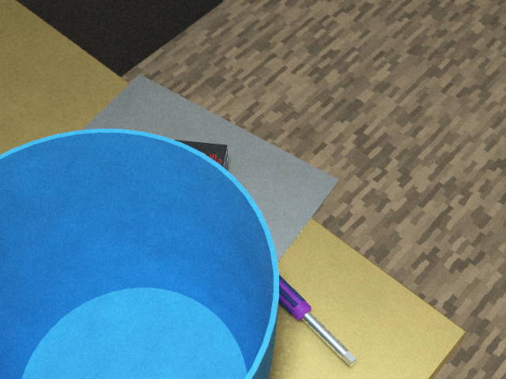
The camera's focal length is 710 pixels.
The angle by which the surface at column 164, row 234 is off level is 84 deg.
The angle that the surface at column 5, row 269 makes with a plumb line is 4 deg.
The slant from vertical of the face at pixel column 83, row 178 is 1 deg.
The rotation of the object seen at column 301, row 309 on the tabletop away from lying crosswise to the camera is 49 deg.
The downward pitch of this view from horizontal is 56 deg.
